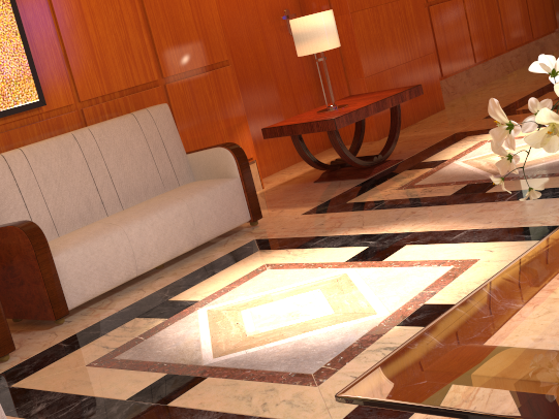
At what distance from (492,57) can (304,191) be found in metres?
4.69

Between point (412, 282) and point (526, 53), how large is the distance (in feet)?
26.3

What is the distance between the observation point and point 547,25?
11.9 m

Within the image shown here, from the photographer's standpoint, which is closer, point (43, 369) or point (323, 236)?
point (43, 369)

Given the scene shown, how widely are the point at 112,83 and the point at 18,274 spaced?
1.82 metres

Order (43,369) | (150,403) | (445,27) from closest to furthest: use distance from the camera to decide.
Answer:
(150,403) → (43,369) → (445,27)

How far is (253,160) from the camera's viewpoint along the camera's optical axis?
740 cm

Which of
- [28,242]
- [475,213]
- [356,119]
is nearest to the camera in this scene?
[28,242]

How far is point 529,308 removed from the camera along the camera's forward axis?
2.23m

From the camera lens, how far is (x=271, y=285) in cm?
473

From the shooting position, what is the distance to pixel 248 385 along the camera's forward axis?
11.4 feet

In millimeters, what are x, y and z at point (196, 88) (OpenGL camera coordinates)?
(-625, 918, -6923)

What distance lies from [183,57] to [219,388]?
3.80 m

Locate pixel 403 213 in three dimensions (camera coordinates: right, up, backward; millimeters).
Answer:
(752, -22, -5558)

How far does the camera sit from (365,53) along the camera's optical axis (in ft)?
27.6

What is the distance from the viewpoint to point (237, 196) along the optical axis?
603cm

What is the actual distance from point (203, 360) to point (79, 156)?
2204mm

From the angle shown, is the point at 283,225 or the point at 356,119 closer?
the point at 283,225

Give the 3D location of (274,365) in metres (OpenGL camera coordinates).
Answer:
(-0.02, -0.62, -3.62)

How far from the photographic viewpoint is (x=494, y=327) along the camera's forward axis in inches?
85.0

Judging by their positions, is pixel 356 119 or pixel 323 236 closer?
pixel 323 236

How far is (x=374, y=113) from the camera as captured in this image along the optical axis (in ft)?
22.4

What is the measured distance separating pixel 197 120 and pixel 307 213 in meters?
1.27
